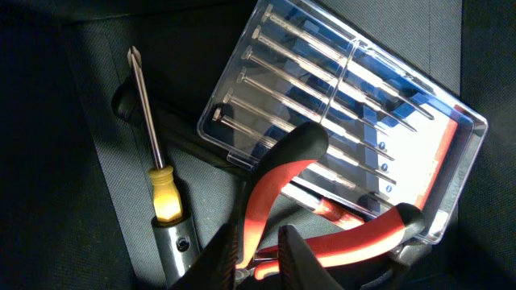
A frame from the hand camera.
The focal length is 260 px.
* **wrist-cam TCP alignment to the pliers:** 33 millimeters right / 7 millimeters down
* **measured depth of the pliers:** 99 millimeters
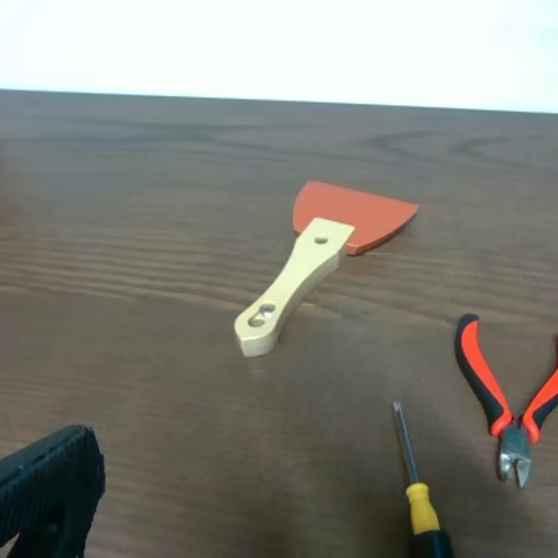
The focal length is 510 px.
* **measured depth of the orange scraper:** 387 millimeters
